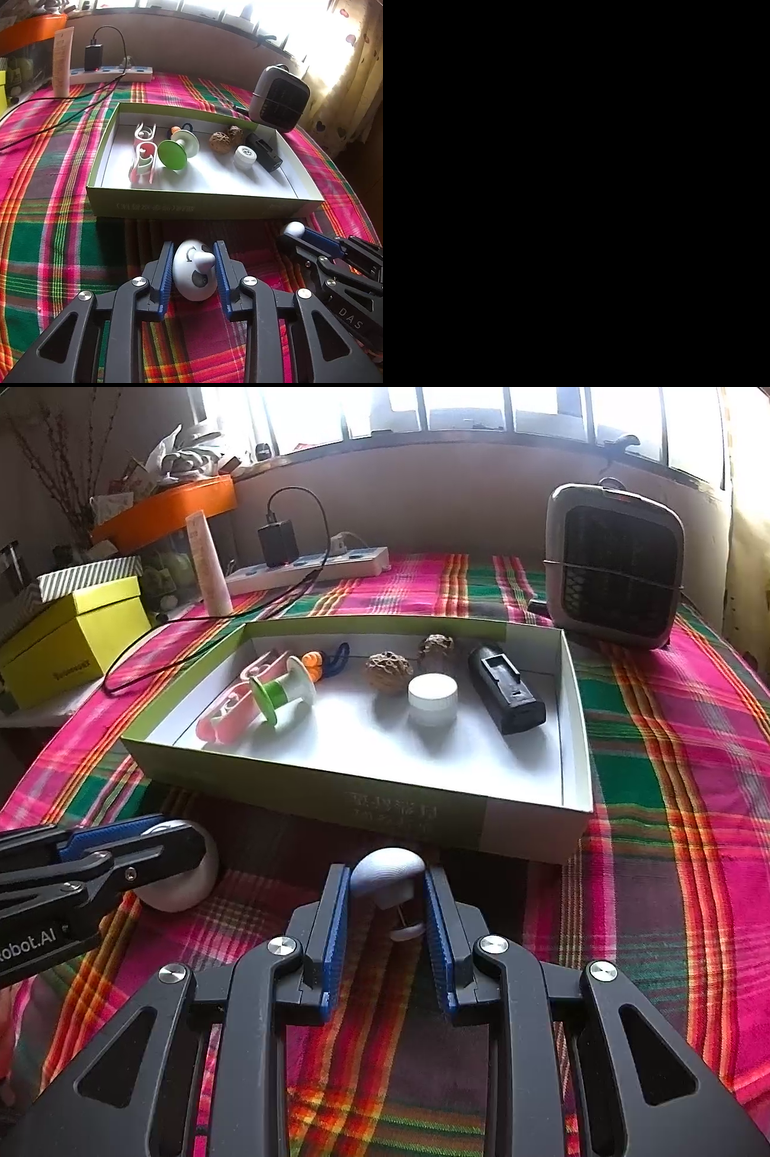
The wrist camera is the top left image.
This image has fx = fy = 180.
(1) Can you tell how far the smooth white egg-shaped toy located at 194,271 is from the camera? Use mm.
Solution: 100 mm
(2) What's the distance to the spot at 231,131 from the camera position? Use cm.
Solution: 23.5 cm
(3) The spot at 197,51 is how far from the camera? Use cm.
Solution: 47.1 cm
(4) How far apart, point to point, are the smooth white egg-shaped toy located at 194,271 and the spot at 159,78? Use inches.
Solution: 18.6 in
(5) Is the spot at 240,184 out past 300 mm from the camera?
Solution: no
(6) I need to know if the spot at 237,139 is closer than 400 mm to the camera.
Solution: yes
